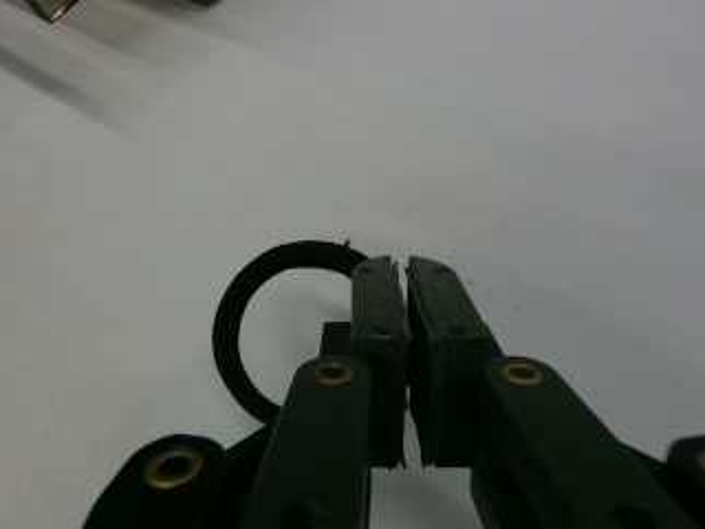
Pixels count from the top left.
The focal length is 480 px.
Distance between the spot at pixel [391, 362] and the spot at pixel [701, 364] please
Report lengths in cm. They're about 9.7 cm apart.
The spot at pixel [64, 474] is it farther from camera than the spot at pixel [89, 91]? Nope.
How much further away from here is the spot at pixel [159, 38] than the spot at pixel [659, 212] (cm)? About 7.8 cm.
